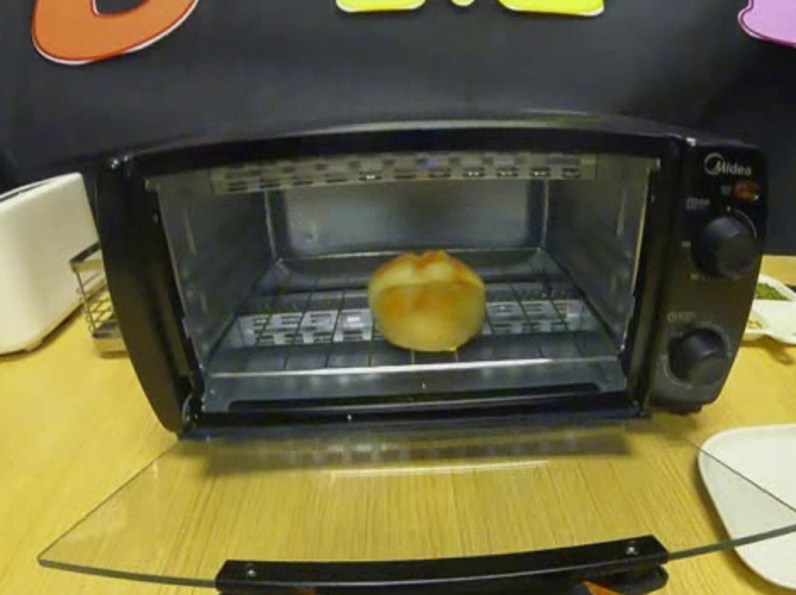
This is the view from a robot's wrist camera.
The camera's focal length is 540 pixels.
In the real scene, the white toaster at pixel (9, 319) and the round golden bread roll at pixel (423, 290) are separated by 16in, point to point.
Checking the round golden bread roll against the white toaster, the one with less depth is the round golden bread roll.
